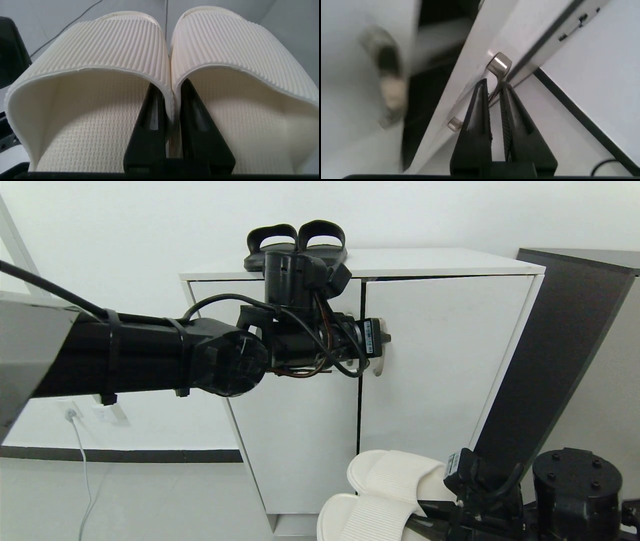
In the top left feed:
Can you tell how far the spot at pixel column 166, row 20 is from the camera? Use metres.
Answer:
0.406m
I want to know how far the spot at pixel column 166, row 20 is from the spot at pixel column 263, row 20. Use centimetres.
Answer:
25.2cm
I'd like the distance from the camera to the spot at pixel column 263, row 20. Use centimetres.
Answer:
41.6cm
